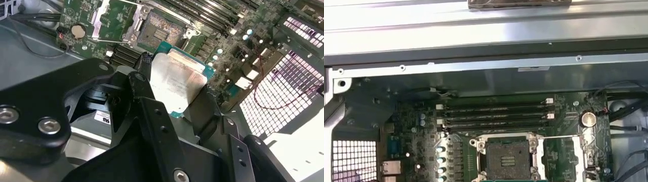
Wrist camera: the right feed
Input: Find the true width of the coin battery @ [588, 120]. Tell me briefly.
Output: About 22 mm across.
Input: What's the depth to the cpu cover @ [563, 159]? Tell me briefly.
Output: Roughly 324 mm from the viewpoint.
